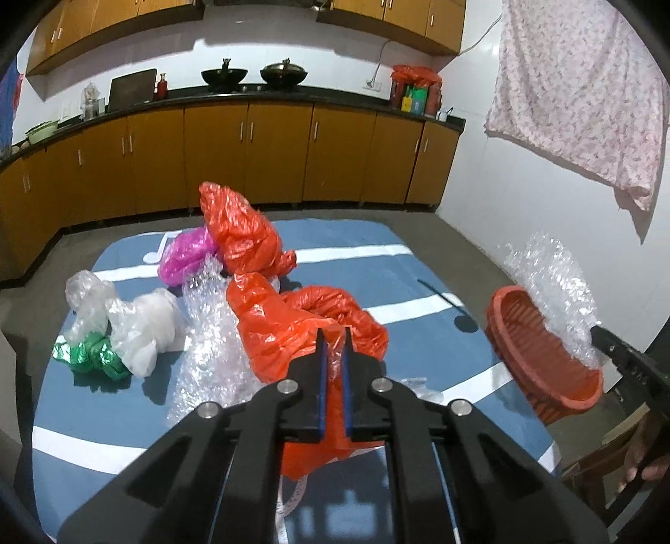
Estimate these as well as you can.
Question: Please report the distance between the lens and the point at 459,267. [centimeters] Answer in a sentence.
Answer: It's roughly 140.3 centimeters from the lens.

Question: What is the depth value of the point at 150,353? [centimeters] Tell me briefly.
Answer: Roughly 17.0 centimeters from the viewpoint.

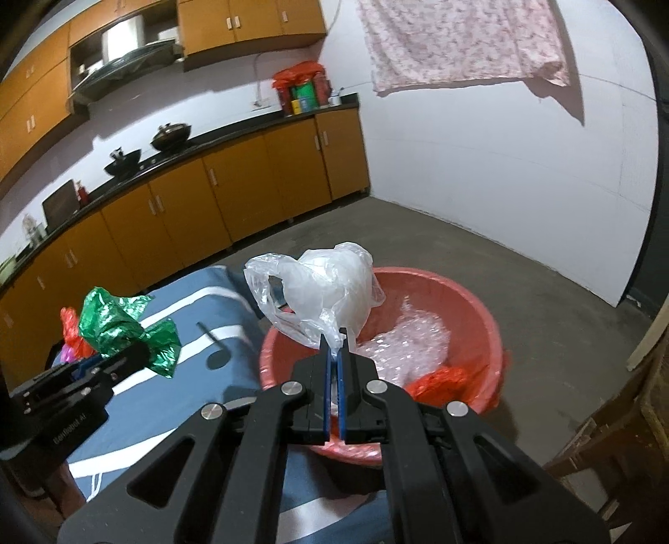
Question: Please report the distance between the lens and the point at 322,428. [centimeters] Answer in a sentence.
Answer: It's roughly 6.5 centimeters from the lens.

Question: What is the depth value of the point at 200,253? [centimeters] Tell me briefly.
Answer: Roughly 154.5 centimeters from the viewpoint.

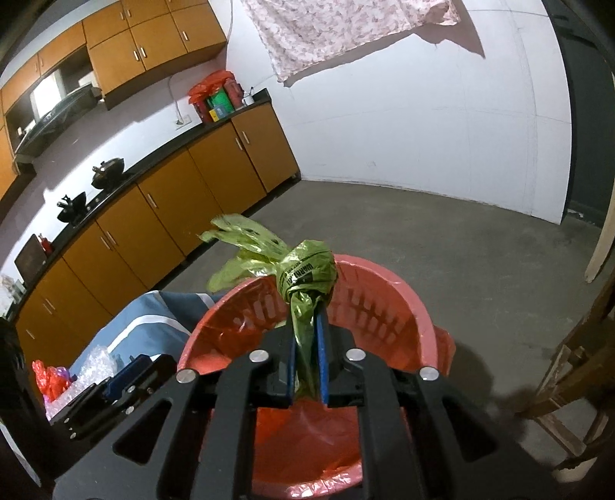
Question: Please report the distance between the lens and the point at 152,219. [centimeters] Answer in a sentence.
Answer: It's roughly 131.4 centimeters from the lens.

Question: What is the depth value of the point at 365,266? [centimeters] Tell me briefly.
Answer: Roughly 25.8 centimeters from the viewpoint.

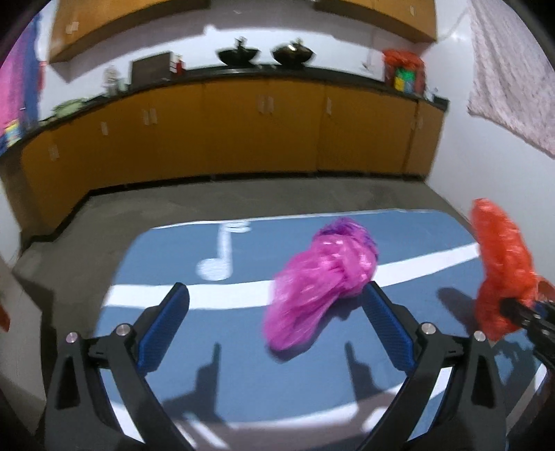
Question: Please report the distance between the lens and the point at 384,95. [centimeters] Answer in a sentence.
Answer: It's roughly 114.8 centimeters from the lens.

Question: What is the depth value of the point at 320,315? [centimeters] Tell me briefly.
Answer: Roughly 14.8 centimeters from the viewpoint.

